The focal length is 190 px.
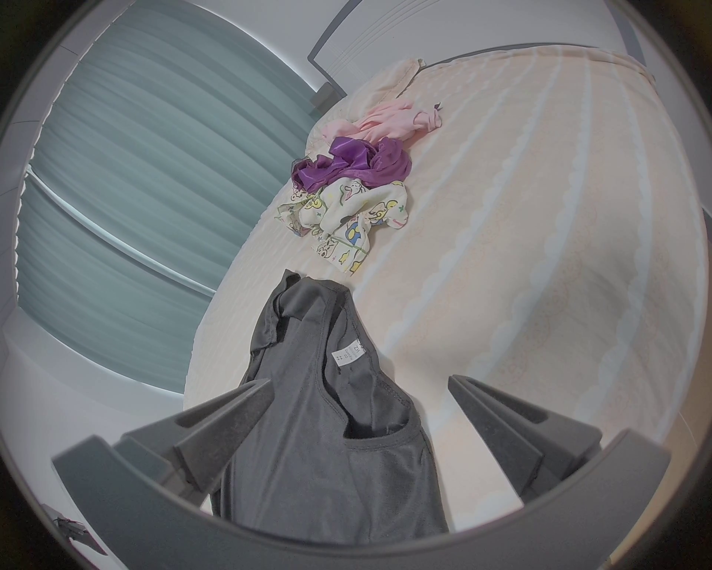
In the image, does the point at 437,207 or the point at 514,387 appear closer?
the point at 514,387

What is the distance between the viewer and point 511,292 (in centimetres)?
12.4

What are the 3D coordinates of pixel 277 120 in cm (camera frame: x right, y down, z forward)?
(-57.7, -121.5, 108.3)

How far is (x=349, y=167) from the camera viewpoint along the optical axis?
0.288 meters

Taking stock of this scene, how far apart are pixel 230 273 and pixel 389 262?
42.46 inches

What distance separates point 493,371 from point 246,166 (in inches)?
64.50

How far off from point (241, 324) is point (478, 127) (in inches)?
26.55

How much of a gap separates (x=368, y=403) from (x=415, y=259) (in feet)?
0.493

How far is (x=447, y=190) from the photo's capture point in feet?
0.682

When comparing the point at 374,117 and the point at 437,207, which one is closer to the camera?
the point at 437,207

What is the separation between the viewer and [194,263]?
124.4cm

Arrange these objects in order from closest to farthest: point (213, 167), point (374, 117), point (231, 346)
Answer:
1. point (374, 117)
2. point (231, 346)
3. point (213, 167)

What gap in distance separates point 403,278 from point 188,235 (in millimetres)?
1645

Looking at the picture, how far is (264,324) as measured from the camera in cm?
30.8

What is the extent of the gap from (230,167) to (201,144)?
27.7 centimetres

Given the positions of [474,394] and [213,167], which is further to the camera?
[213,167]

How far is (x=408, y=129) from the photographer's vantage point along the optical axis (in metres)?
0.280

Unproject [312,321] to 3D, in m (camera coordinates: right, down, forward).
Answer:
(-0.056, 0.047, 0.242)

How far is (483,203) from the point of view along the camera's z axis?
16.8 cm

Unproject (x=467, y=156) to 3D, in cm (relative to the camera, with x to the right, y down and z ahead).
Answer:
(15.2, -17.5, 20.7)

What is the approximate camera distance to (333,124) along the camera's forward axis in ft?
0.977

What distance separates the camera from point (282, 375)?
251 millimetres

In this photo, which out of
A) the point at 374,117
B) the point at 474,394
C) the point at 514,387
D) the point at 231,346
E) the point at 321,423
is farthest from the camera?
the point at 231,346
